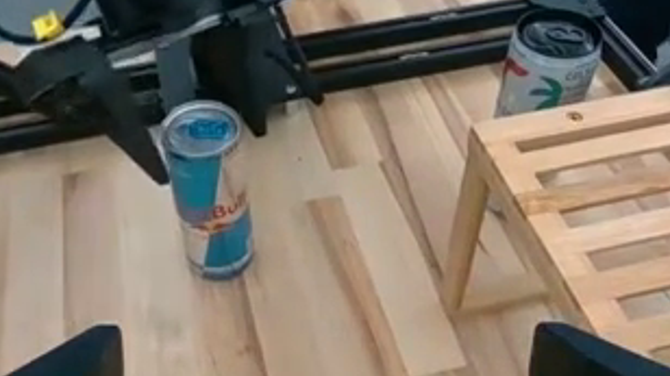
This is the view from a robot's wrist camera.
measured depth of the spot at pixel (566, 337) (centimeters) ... 10.1
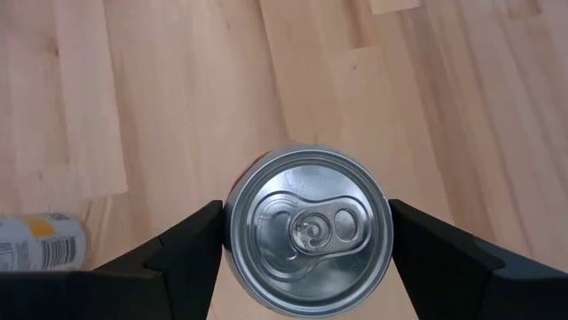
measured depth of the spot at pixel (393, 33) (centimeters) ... 24.4
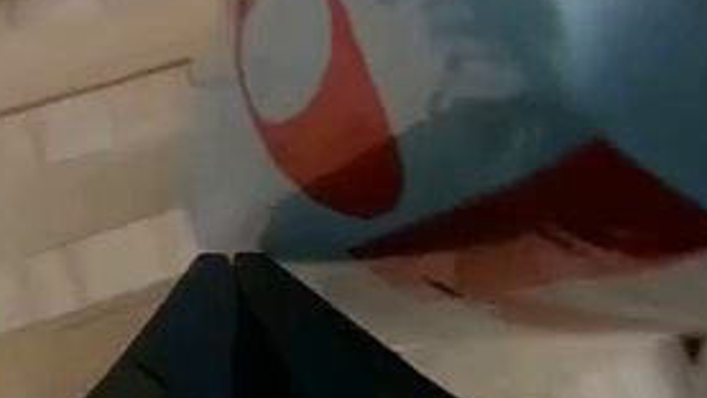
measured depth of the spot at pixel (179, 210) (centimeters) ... 15.2
